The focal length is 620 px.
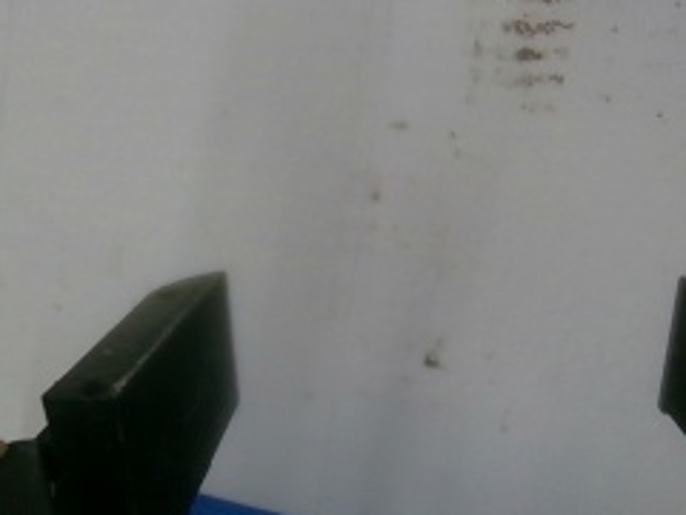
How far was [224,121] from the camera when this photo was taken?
28.4 cm

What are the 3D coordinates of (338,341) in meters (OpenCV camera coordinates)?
(-0.001, 0.038, 0.275)

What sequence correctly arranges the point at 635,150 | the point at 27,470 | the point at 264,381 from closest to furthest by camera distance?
1. the point at 27,470
2. the point at 635,150
3. the point at 264,381

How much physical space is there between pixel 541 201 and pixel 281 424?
5.96 inches

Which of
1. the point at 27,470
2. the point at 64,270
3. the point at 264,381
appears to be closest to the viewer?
the point at 27,470

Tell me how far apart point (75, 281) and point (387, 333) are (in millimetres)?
151

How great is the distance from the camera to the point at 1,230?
0.31m

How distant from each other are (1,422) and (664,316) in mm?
315

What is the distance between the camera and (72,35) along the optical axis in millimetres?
300

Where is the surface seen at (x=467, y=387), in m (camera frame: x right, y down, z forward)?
(0.054, 0.056, 0.263)

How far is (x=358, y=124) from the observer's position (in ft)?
0.89

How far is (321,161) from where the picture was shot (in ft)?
0.90

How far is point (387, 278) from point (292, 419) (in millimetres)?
77

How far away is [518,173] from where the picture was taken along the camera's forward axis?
257 millimetres

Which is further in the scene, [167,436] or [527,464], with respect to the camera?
[527,464]

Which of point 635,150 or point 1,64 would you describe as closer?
point 635,150

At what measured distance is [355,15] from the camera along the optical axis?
0.27 m

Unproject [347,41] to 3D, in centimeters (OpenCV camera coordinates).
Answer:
(0.2, -9.3, 27.2)

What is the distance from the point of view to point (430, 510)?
26.7 centimetres

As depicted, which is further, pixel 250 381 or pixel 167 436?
pixel 250 381

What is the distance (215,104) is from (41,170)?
0.09 meters

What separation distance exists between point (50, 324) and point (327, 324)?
13.7 cm

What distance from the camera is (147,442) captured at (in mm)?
75
